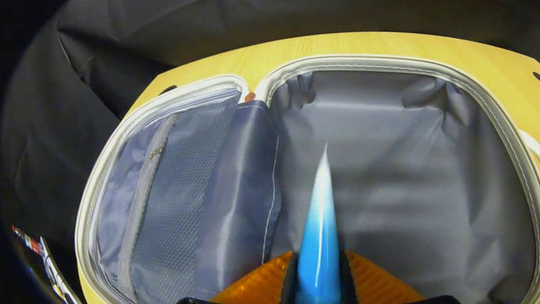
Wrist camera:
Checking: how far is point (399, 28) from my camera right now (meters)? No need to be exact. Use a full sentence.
From where the picture was taken, point (399, 28) is about 0.31 m away.
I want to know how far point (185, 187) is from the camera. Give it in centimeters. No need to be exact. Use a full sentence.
Point (185, 187) sits 17 cm from the camera.
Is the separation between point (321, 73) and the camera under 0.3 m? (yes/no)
yes
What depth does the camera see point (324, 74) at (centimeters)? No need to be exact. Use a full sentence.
Point (324, 74) lies at roughly 19 cm from the camera.
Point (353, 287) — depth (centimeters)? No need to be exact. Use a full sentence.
Seen from the camera, point (353, 287) lies at a depth of 8 cm.
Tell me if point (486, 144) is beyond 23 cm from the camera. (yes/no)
no
